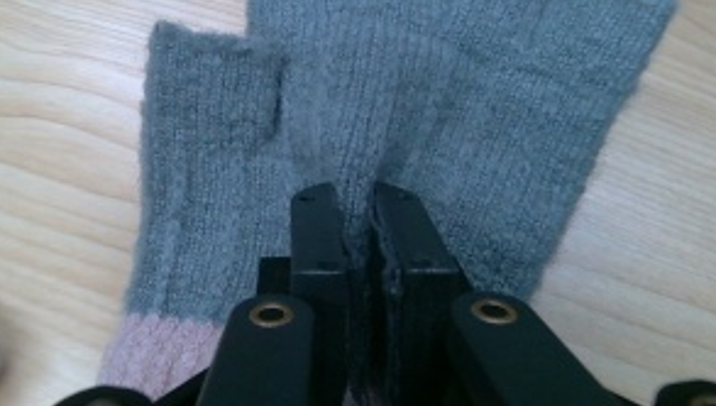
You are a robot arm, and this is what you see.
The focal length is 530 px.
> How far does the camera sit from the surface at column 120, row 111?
That's 17.4 cm.
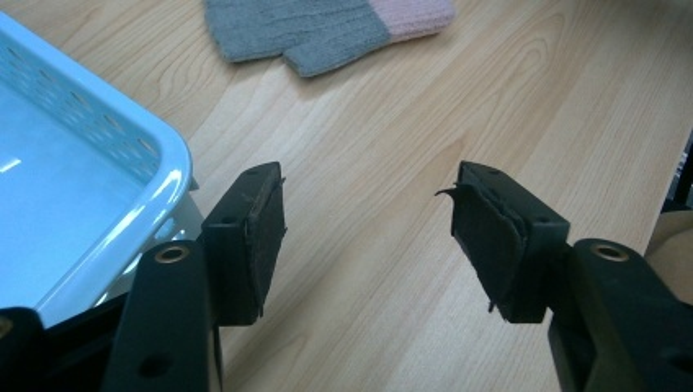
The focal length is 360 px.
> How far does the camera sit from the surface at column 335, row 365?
That's 16.1 cm.
